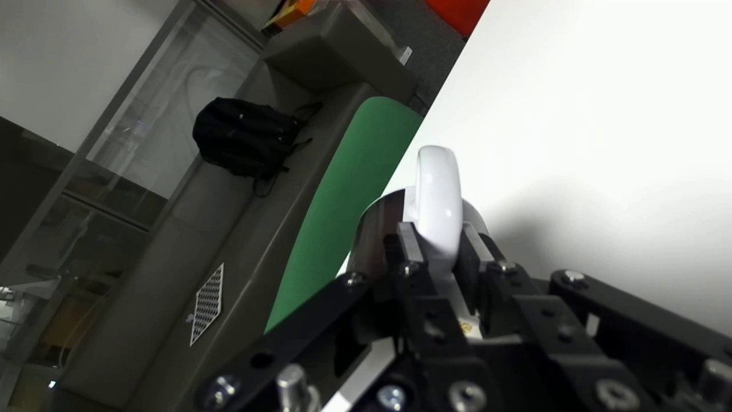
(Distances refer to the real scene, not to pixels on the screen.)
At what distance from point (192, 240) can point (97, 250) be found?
2.342 feet

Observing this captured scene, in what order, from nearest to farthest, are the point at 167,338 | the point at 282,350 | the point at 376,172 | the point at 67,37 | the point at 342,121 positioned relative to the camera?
1. the point at 282,350
2. the point at 376,172
3. the point at 342,121
4. the point at 167,338
5. the point at 67,37

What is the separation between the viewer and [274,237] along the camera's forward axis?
1447mm

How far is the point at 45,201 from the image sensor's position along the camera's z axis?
1.950 meters

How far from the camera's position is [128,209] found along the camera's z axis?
2.220 metres

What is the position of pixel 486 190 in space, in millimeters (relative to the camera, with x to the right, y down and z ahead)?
(134, -16, 415)

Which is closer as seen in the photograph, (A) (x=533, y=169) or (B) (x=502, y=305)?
(B) (x=502, y=305)

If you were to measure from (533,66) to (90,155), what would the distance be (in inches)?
93.57

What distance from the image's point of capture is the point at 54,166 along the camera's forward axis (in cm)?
208.2

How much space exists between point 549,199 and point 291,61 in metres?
1.634

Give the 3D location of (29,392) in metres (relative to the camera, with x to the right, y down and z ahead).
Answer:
(-1.709, 0.964, 2.026)

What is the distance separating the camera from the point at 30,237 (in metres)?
1.956

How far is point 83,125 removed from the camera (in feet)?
6.940

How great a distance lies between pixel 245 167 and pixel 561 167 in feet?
5.174

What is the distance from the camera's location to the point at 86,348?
1.662 metres

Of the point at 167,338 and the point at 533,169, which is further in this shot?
the point at 167,338

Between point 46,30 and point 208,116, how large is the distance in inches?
40.04

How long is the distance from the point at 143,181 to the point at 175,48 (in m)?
0.792

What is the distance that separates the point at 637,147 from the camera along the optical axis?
321mm

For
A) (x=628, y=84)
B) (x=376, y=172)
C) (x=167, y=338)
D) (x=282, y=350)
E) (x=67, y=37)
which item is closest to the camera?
(x=282, y=350)

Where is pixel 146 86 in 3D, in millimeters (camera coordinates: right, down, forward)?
(-1209, -674, 2218)

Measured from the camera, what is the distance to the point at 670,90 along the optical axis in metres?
0.325

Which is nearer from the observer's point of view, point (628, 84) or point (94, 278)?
point (628, 84)
